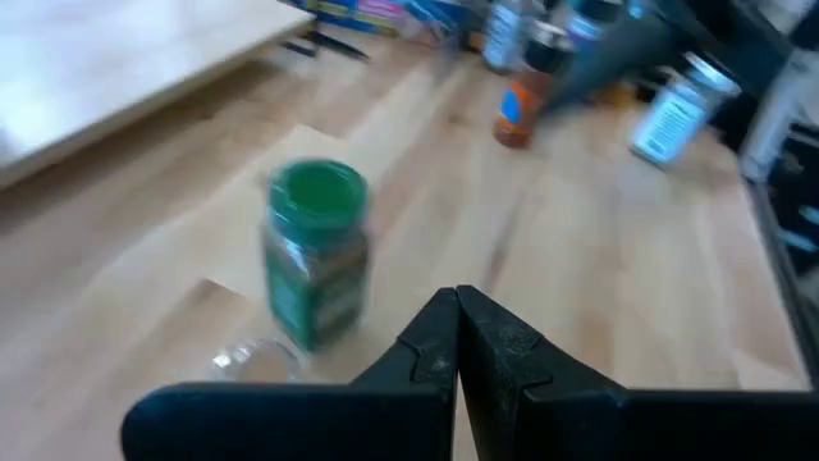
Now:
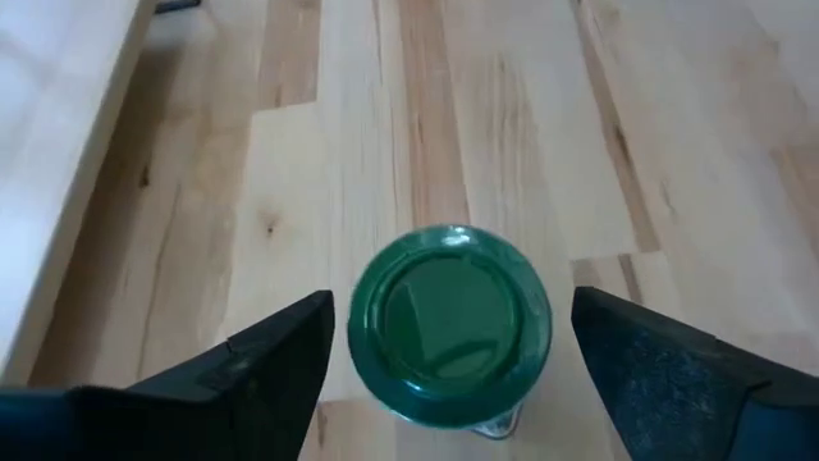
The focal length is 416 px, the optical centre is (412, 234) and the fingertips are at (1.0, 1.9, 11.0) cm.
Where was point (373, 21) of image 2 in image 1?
[405, 123]
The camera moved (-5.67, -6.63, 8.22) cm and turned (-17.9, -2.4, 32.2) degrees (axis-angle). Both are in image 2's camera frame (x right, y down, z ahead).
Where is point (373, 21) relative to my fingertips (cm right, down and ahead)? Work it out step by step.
Match in image 1: (405, 123)
Lens distortion: small
With the camera's turn undone = (405, 123) rotated by (17.9, 2.4, -32.2) degrees = (317, -6)
Disparity in x = 317 - 373 = -56 px
Pixels from centre = 317 - 412 = -95 px
Depth = (focal length * move right - pixels from centre * move ahead) / disparity = (416 * (-5.67) - (-95) * 8.22) / (-56) = (-2358.72 - (-780.9)) / (-56) = -1577.82 / (-56) = 28.2 cm
Right of the camera: about -2.7 cm
Down from the camera: about -14.6 cm
From the fingertips = (right, down, depth) - fingertips = (-2.7, -14.6, 28.2) - (1.0, 1.9, 11.0) = (-3.7, -16.5, 17.2) cm
Between the fingers? no
